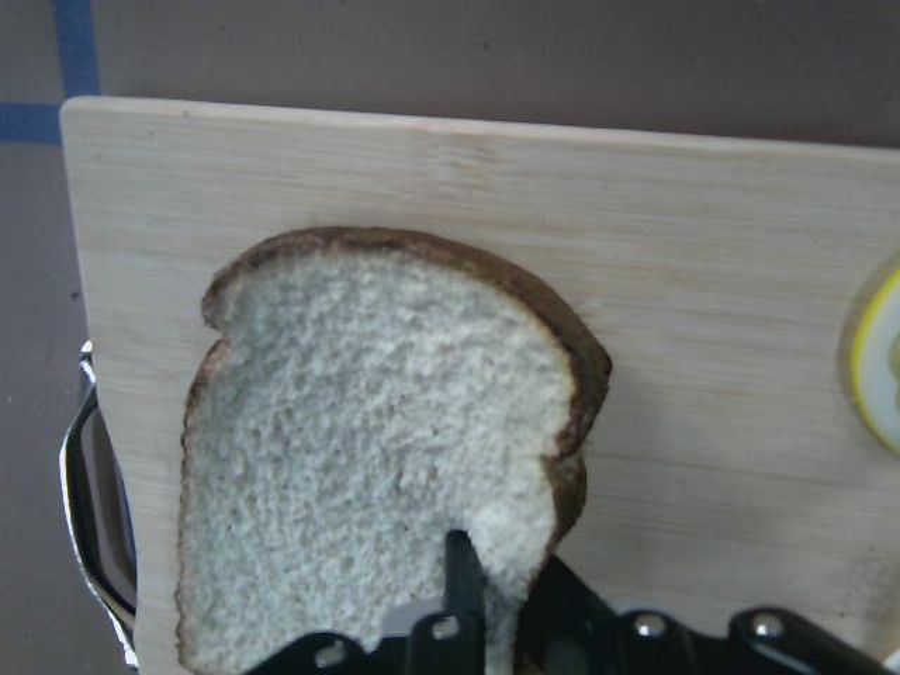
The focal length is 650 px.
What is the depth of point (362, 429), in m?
0.143
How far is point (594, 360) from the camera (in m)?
0.134
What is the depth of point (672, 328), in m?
0.144
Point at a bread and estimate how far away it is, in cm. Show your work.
Pixel: (398, 390)
Opposite edges: (182, 447), (583, 462)
Span in the image = √((583 − 182)² + (462 − 447)²) = 401 px
Actual span ≈ 9.3 cm
Depth = focal length × actual span / span in the image = 650 × 9.3 / 401 = 15.1 cm
